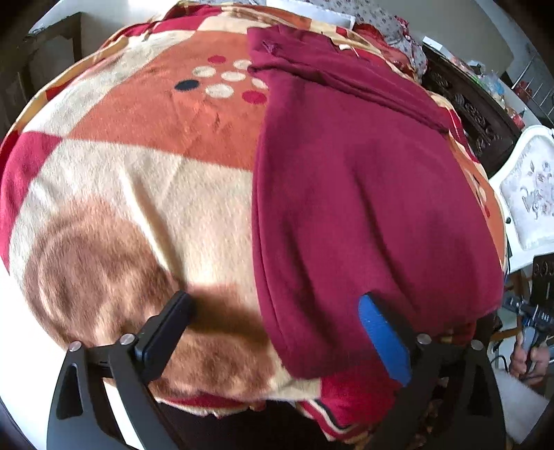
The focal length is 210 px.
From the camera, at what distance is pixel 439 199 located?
0.183 m

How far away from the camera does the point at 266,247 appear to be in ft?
0.408

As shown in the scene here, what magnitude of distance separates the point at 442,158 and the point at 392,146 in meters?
0.132

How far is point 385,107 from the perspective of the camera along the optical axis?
0.839ft

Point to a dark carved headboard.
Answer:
(467, 114)

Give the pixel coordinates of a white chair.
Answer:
(526,193)

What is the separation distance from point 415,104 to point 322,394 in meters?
0.462

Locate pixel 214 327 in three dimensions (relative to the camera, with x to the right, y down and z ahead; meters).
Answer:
(-0.035, 0.054, 0.109)

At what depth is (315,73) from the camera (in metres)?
0.226

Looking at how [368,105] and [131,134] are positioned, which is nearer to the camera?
[131,134]

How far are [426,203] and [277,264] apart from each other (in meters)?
0.167

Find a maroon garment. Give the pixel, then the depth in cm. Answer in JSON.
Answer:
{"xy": [346, 180], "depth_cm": 15.9}

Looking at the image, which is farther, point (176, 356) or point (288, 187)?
point (288, 187)

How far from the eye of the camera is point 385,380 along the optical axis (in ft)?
0.370

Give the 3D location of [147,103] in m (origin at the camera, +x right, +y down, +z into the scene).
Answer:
(-0.130, -0.132, 0.158)

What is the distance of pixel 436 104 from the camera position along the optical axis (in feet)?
0.996

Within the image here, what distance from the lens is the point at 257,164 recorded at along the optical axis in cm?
14.8

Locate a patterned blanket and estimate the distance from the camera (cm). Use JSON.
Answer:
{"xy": [166, 166], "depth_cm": 13.7}

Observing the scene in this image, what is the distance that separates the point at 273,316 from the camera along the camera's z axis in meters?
0.113

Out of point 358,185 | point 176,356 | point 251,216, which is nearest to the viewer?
point 176,356

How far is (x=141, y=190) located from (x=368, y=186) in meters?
0.176
